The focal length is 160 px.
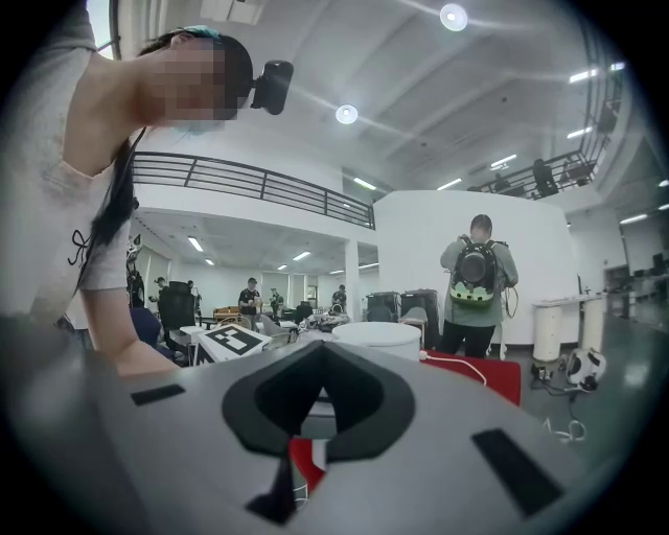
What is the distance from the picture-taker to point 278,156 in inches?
127.61

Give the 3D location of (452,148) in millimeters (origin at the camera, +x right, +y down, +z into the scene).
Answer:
(3692, -3609, 3471)

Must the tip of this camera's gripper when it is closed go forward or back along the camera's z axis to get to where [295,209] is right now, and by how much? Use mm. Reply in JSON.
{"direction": "forward", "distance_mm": 3033}

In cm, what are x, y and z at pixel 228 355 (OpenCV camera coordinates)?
(-9.7, 8.4, 12.0)

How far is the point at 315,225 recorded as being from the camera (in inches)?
131.57

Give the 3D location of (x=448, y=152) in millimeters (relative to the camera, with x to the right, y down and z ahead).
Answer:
(3644, -3561, 3596)

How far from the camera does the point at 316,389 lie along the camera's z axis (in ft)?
0.304

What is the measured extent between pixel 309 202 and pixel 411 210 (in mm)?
2370

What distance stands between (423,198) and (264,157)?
375.1cm

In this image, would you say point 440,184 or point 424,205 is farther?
point 440,184

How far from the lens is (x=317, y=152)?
384.7 cm

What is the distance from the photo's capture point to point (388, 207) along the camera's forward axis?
155.55 inches

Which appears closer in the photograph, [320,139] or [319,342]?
[319,342]

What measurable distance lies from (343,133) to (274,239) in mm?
3375

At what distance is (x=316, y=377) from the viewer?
9.4cm

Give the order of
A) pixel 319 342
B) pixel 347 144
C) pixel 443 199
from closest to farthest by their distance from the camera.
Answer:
pixel 319 342
pixel 443 199
pixel 347 144

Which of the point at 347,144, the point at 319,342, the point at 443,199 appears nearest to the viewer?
the point at 319,342

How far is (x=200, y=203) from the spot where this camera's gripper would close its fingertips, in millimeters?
3344

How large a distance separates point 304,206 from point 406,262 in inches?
102.13

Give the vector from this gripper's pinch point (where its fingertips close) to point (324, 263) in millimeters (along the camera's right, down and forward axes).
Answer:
(-248, -134, 5346)

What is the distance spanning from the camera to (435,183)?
15.696 ft

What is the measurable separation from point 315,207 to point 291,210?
650mm

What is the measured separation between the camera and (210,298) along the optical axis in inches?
185.84

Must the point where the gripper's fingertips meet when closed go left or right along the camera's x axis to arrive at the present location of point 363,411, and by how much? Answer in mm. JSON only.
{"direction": "right", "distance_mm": 23}

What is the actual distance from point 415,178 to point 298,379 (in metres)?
6.329

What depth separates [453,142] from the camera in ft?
10.763
